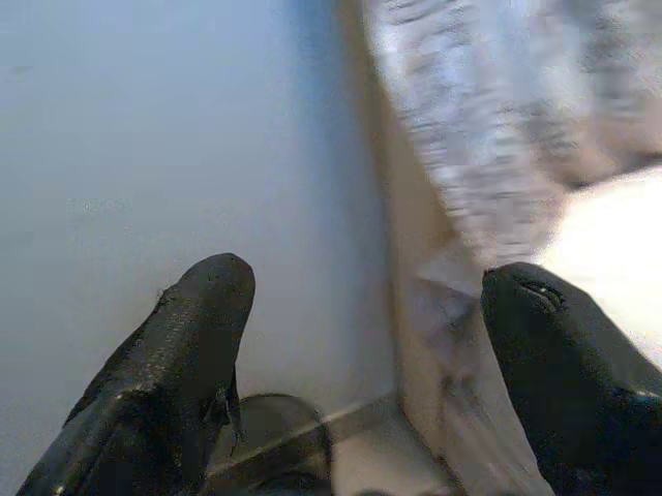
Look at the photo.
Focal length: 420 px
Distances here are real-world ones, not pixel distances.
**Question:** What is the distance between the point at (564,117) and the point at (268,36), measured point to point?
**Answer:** Straight line: 37.4 cm.

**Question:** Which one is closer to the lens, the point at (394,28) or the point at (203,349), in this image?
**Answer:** The point at (203,349) is closer to the camera.

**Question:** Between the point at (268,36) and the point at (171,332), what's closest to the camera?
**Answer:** The point at (171,332) is nearer the lens.

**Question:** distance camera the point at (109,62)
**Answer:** Around 48.5 cm.

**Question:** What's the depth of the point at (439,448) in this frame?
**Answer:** 83.0 cm or so.

